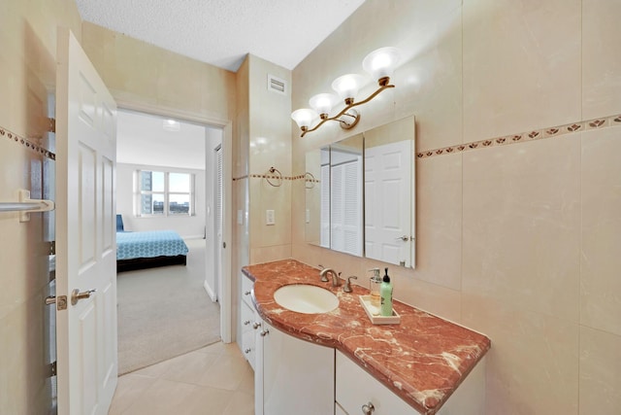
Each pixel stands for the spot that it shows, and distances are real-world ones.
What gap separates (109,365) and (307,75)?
2591 mm

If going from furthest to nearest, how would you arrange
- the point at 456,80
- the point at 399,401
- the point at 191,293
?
the point at 191,293
the point at 456,80
the point at 399,401

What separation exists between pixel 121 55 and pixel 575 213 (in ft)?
8.91

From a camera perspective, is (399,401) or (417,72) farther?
(417,72)

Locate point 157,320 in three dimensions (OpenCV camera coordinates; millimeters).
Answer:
(-1779, 1310, 2617)

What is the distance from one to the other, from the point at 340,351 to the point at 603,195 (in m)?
0.98

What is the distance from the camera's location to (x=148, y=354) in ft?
6.67

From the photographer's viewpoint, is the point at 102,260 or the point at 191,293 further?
the point at 191,293

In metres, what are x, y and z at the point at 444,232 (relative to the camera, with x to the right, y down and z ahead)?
(0.61, 0.12, 1.03)

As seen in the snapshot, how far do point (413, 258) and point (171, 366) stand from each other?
2.15m

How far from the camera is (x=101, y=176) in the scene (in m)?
1.33

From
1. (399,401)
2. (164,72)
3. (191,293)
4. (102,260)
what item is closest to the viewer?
(399,401)

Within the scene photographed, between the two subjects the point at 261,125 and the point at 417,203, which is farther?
the point at 261,125

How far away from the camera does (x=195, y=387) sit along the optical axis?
1.68 m

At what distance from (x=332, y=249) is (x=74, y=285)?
1360 mm

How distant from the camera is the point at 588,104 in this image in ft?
2.28

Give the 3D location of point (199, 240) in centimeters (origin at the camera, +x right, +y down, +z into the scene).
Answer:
(-398, 118, 805)

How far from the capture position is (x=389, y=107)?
4.13 feet

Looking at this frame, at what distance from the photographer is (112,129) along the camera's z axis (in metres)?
1.54

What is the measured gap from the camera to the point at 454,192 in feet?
3.26

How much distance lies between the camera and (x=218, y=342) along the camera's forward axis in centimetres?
221

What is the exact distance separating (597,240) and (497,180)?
0.32m

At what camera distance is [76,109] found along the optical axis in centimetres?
100
